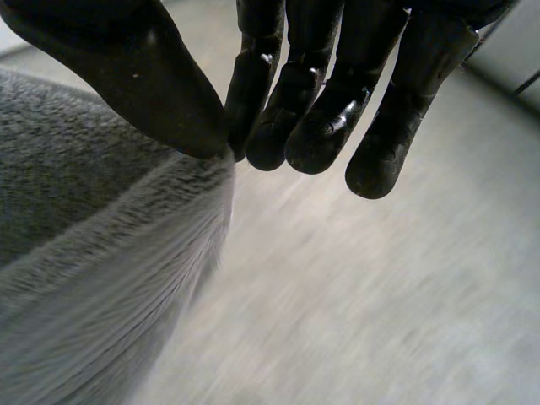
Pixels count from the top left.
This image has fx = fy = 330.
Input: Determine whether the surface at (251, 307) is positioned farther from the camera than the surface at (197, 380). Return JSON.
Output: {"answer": true}
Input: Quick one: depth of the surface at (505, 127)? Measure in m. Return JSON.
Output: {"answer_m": 1.053}
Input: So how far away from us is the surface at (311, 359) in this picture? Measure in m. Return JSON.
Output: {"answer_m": 0.573}
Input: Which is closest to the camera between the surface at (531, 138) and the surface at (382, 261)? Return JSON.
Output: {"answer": "surface at (382, 261)"}
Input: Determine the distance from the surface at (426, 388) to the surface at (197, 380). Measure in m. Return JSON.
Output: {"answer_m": 0.403}
